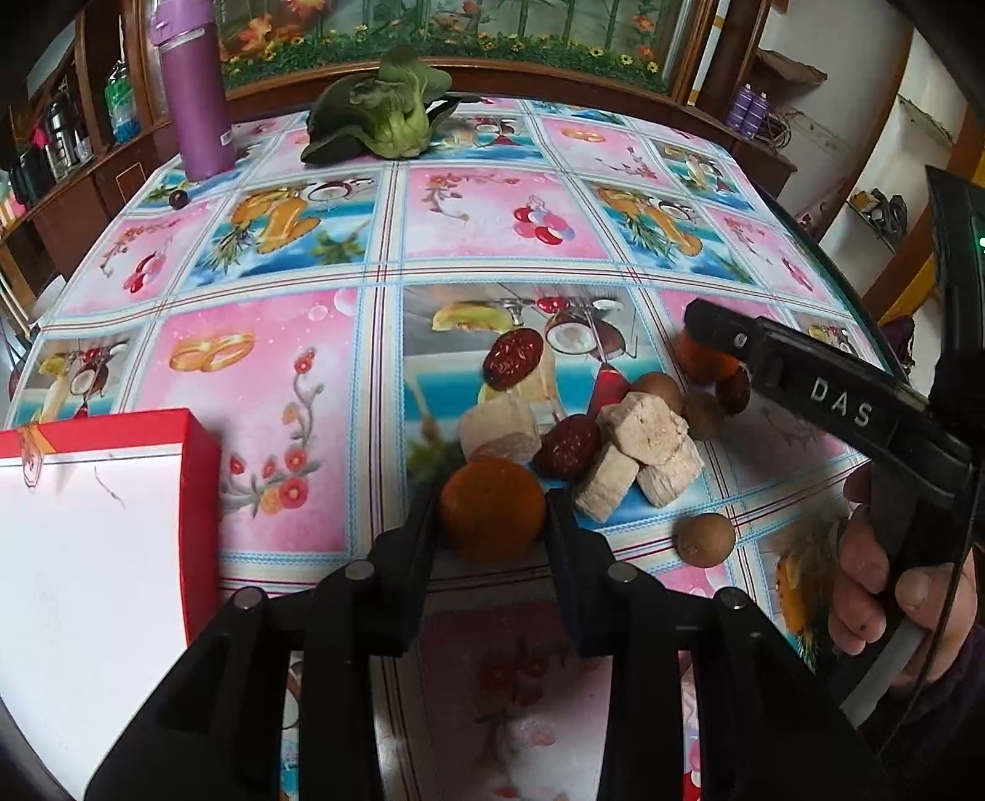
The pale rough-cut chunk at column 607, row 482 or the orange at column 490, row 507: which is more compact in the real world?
The pale rough-cut chunk.

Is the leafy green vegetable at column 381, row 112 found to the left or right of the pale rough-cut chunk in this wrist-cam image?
Left.

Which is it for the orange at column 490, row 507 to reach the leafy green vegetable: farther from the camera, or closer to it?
Farther.

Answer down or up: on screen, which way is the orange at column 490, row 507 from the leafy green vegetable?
Down.

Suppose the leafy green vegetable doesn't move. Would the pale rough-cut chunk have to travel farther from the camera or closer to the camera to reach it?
Farther.

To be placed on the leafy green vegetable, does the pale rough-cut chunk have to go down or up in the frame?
Up.

